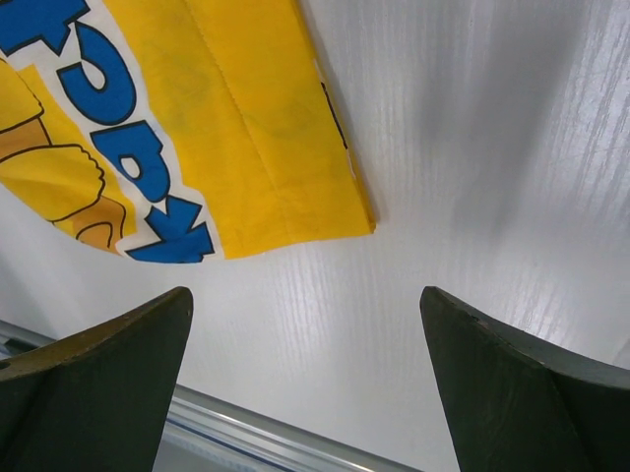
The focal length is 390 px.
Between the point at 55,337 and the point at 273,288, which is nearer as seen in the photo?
the point at 273,288

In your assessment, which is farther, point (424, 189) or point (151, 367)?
point (424, 189)

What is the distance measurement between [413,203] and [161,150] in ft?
0.426

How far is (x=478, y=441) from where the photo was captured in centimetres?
10.0

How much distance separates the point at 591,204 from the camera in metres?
0.139

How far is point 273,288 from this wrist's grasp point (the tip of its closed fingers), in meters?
0.091

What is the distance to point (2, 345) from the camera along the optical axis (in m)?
0.523

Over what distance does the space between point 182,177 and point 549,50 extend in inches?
6.68

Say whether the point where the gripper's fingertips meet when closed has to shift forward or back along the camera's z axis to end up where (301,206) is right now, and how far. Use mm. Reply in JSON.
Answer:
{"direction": "forward", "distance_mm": 36}

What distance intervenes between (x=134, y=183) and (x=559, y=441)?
222 millimetres

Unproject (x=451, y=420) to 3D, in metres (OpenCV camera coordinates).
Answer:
(0.043, 0.057, 0.120)

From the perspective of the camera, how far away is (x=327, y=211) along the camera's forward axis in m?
0.181

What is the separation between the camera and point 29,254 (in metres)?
0.344

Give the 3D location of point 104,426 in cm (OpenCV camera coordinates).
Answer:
(-4.8, 4.3, 8.7)

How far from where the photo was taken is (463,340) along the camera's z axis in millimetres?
110

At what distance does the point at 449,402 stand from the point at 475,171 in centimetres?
8.5

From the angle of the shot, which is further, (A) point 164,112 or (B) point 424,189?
(A) point 164,112

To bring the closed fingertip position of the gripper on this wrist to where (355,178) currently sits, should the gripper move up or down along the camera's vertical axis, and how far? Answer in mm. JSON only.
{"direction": "up", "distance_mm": 47}

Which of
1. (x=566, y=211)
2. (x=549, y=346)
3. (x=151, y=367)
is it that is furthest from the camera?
(x=566, y=211)

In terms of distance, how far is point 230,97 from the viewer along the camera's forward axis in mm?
168

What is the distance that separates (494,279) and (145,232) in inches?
7.67

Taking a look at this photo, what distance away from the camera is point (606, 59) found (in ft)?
0.373

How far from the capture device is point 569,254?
0.153 meters

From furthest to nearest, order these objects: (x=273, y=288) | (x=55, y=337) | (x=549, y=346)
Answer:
(x=55, y=337) > (x=273, y=288) > (x=549, y=346)

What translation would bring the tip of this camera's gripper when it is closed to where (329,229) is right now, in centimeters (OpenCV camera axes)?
(1.1, -2.5, 3.8)

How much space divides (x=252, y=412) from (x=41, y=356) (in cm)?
31.5

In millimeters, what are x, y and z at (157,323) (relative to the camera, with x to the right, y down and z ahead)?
(-47, 25, 115)
